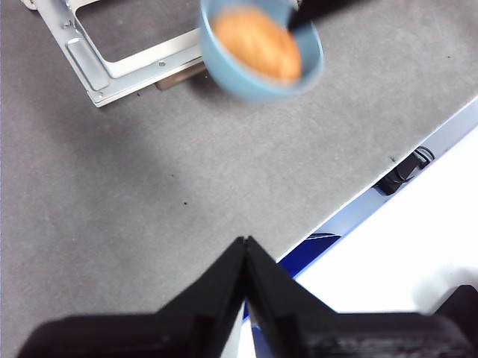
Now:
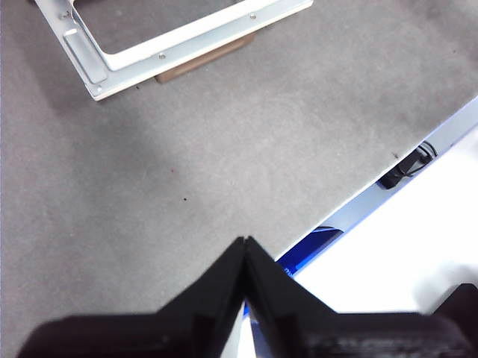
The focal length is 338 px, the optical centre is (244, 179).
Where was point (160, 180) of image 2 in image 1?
[161, 185]
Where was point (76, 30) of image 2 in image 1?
[78, 39]
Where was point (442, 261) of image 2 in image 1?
[441, 263]
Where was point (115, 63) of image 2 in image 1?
[116, 70]
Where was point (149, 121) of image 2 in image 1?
[150, 127]
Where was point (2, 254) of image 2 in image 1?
[5, 259]
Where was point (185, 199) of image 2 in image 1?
[185, 203]
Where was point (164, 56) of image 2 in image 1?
[164, 63]
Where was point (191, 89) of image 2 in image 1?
[191, 95]
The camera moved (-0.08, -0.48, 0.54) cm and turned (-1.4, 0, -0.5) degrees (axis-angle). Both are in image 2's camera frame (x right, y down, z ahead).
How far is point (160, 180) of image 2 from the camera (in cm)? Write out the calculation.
Match in image 1: (161, 185)
Lens distortion: small
Corrected for the turn = (161, 185) rotated by (1.4, 0, 0.5) degrees = (161, 176)
Parallax in y = 176 − 180 = -4 px, too small to triangulate
Depth by eye ≈ 37.4 cm
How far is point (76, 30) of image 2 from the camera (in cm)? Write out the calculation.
Match in image 1: (78, 39)
Lens distortion: small
Corrected for the turn = (78, 39) rotated by (1.4, 0, 0.5) degrees = (78, 28)
Parallax in x = 78 − 76 = 2 px, too small to triangulate
Depth by eye ≈ 36.0 cm
